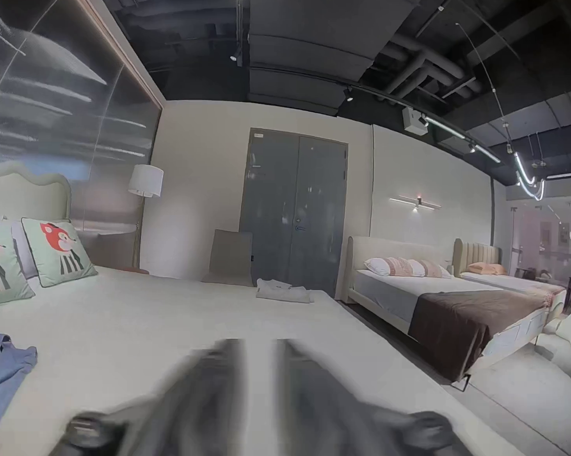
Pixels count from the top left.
Input: Pick the nearer of the surface at (x=146, y=99) and the surface at (x=129, y=387). Tell me briefly.
Output: I'd say the surface at (x=129, y=387).
Input: Okay, the surface at (x=97, y=131) versus the surface at (x=251, y=134): which one's closer to the camera? Tell me briefly.
Output: The surface at (x=97, y=131) is closer to the camera.
Input: Distance of the surface at (x=420, y=152) from the lens? Answer in meters. Round it. Tell me briefly.
Output: About 3.4 meters.
Input: How much distance separates the camera from the surface at (x=417, y=190)? Answer in meters. Round it. Tell me briefly.
Output: Around 3.4 meters.
Input: the depth at the surface at (x=262, y=274)? Answer in meters. Round it. Tell me briefly.
Output: I'd estimate 2.9 meters.
Input: Distance from the surface at (x=146, y=99) to the surface at (x=417, y=190)? Answer in meters. Round it. Tell me briefly.
Output: Around 4.3 meters, point to point.
Input: The surface at (x=420, y=152) is how far from the surface at (x=251, y=134)? Answer in meters. Round it. Tell me briefly.
Output: Around 2.9 meters.
